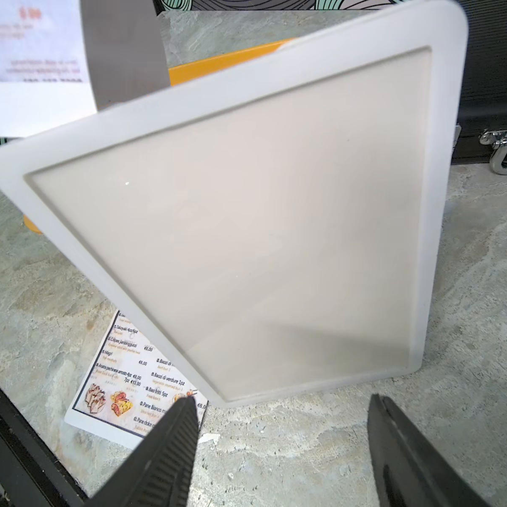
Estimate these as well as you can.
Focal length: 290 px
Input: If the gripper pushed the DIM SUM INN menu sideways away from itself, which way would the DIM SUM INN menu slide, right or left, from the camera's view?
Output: left
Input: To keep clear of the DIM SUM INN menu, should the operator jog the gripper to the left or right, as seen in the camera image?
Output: right
